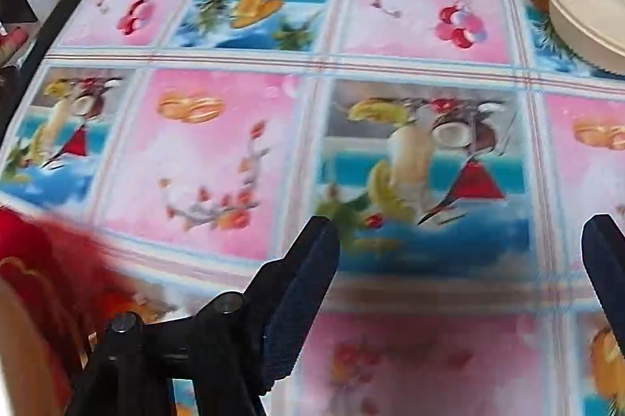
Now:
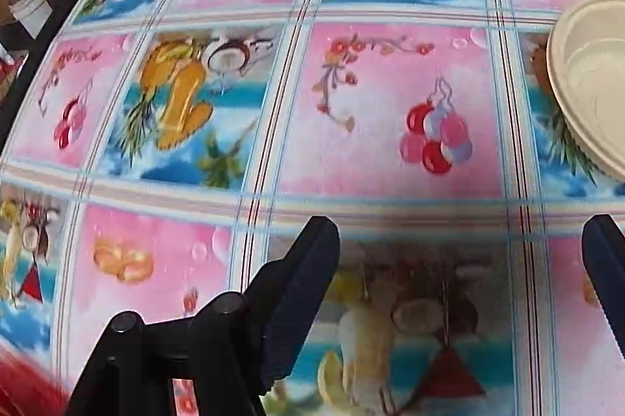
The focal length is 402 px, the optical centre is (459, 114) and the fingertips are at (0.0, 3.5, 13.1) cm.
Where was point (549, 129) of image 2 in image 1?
[541, 30]
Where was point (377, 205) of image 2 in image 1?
[420, 62]
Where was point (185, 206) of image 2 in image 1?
[259, 62]
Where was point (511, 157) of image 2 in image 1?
[515, 43]
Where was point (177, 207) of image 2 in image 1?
[252, 63]
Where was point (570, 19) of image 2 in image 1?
out of view
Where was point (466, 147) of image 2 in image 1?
[483, 33]
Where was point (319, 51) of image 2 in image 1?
out of view
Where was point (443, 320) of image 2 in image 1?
[470, 139]
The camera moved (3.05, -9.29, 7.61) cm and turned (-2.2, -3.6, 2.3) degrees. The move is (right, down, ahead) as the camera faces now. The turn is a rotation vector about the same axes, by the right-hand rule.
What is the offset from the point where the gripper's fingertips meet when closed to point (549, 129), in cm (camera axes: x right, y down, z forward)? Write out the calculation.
In image 1: (541, 30)
Lens distortion: small
Corrected for the turn = (541, 30) rotated by (2.2, 3.6, -2.3) degrees = (565, 9)
Parallax in y = 9 - 129 = -120 px
Pixels from centre = 9 - 114 = -105 px
Depth = (focal length × move down - pixels from centre × move ahead) / parallax = (402 × (-9.29) - (-105) × 7.61) / (-120) = (-3734.58 - (-799.05)) / (-120) = -2935.53 / (-120) = 24.5 cm
Right of the camera = (x - centre x) × depth / focal length = (549 - 459) × 24.5 / 402 = 5.5 cm
Down from the camera = (y - centre y) × depth / focal length = (129 - 114) × 24.5 / 402 = 0.9 cm
Offset = (right, down, depth) - fingertips = (5.5, 0.9, 24.5) - (0.0, 3.5, 13.1) = (5.5, -2.6, 11.4) cm
Would closing now pinch that exact spot? no
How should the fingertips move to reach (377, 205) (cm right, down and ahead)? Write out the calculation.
In image 1: (420, 62)
Lens distortion: small
Corrected for the turn = (420, 62) rotated by (2.2, 3.6, -2.3) degrees = (443, 48)
Parallax in y = 48 - 205 = -157 px
Pixels from centre = 48 - 114 = -66 px
Depth = (focal length × move down - pixels from centre × move ahead) / parallax = (402 × (-9.29) - (-66) × 7.61) / (-157) = (-3734.58 - (-502.26)) / (-157) = -3232.32 / (-157) = 20.6 cm
Right of the camera ≈ -4.3 cm
Down from the camera ≈ 4.8 cm
Offset = (right, down, depth) - fingertips = (-4.3, 4.8, 20.6) - (0.0, 3.5, 13.1) = (-4.3, 1.3, 7.5) cm
Would closing now pinch that exact spot? no
